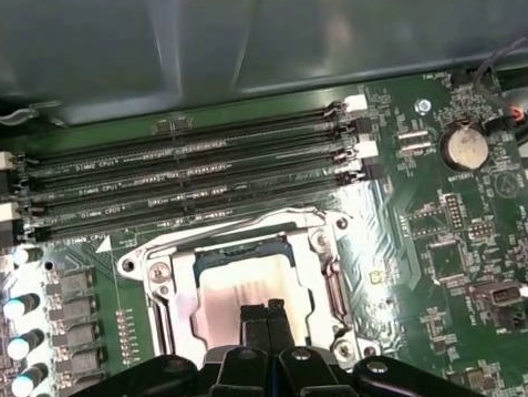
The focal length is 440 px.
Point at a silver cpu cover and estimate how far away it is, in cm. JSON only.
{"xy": [198, 274], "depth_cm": 18.1}
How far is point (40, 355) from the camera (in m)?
0.17
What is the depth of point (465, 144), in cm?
20.3
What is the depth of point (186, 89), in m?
0.18
